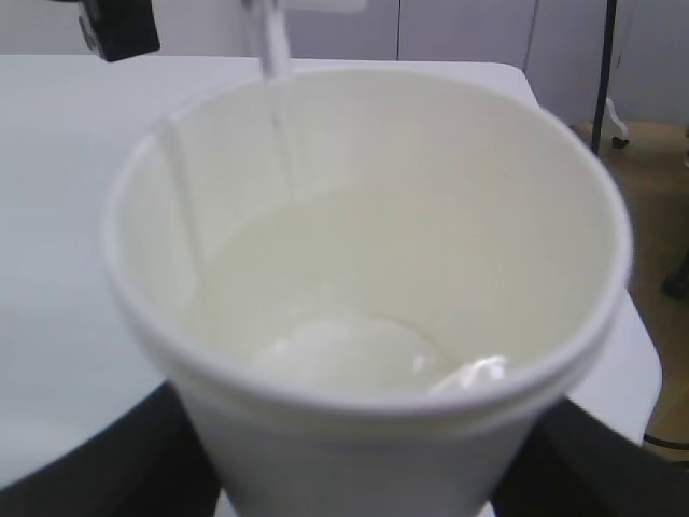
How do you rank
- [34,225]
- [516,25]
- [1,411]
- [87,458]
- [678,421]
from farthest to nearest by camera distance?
[516,25] > [678,421] > [34,225] > [1,411] > [87,458]

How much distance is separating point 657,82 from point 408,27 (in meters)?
0.80

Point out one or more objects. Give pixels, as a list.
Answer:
- dark pole [605,65]
- paper cup [366,432]

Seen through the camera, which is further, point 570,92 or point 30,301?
point 570,92

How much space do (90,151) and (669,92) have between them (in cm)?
172.7

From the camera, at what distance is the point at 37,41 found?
1.909ft

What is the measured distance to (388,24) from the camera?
1317 mm

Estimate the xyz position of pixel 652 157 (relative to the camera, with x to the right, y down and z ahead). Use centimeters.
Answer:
(89.3, -24.1, 154.8)

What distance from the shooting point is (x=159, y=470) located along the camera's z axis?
7.1 centimetres

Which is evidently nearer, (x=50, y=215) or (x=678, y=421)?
(x=50, y=215)

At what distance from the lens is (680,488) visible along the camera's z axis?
64 mm

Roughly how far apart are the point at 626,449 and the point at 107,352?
0.19 m

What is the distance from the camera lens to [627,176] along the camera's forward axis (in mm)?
1467

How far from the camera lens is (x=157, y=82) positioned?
42.9cm

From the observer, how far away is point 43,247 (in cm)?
25.3

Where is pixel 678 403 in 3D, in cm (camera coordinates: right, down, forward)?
(55.5, 27.0, 88.7)

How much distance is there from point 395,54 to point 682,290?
0.85m

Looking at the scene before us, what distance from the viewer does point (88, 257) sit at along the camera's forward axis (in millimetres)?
249
